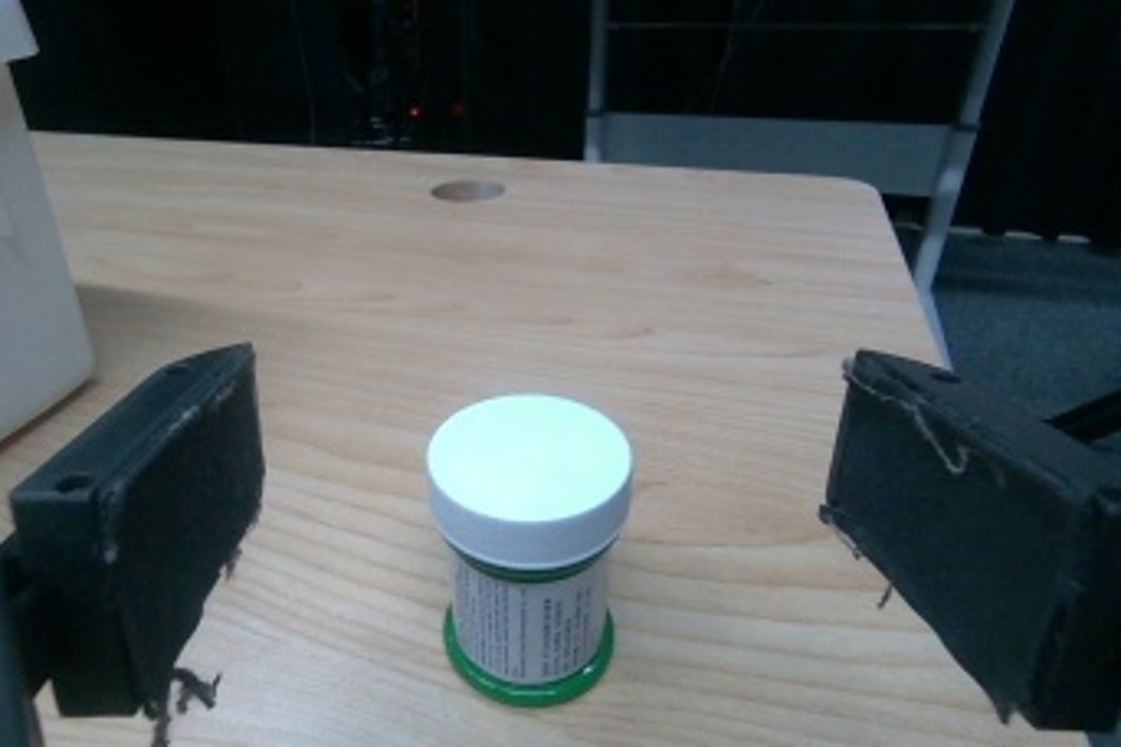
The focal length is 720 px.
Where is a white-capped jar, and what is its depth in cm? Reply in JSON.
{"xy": [529, 460], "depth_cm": 13.8}
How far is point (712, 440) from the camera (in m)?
0.229
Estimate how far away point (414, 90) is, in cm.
192.8
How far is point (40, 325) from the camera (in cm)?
24.4
